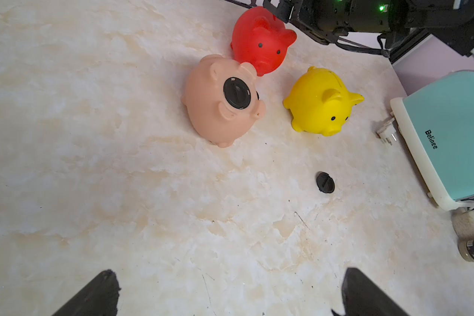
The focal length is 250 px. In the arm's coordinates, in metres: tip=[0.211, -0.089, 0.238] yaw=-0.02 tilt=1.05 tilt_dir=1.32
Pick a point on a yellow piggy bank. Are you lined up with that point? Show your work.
Yellow piggy bank: pixel (320, 101)
Spot straight below the gripper: (148, 296)
Offset right in the picture: about 0.233 m
Offset up in the picture: about 0.270 m
Picture right, in the arm's axes = (cos(yaw), sin(yaw)) = (cos(-0.02), sin(-0.02)) = (1.000, -0.020)
Picture up, in the arm's axes = (-sin(yaw), cos(yaw)) = (0.020, 1.000)
Move = offset right * picture right + offset up * picture up = 0.233 * (1.000, -0.020) + 0.270 * (0.020, 1.000) = (0.238, 0.265) m
Goal = tip + move = (0.211, -0.089) + (0.238, 0.265) = (0.449, 0.176) m
Distance to move = sqrt(0.238^2 + 0.265^2) = 0.356 m
Lined up (within 0.02 m)? 0.356 >= 0.02, so no
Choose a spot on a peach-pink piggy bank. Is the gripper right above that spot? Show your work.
Peach-pink piggy bank: pixel (221, 98)
Spot straight below the gripper: (148, 296)
Offset right in the picture: about 0.047 m
Offset up in the picture: about 0.205 m
Picture right, in the arm's axes = (cos(yaw), sin(yaw)) = (cos(-0.02), sin(-0.02)) = (1.000, -0.020)
Picture up, in the arm's axes = (-sin(yaw), cos(yaw)) = (0.020, 1.000)
Move = offset right * picture right + offset up * picture up = 0.047 * (1.000, -0.020) + 0.205 * (0.020, 1.000) = (0.051, 0.204) m
Goal = tip + move = (0.211, -0.089) + (0.051, 0.204) = (0.262, 0.115) m
Distance to move = sqrt(0.051^2 + 0.204^2) = 0.210 m
Lined up (within 0.02 m)? 0.210 >= 0.02, so no
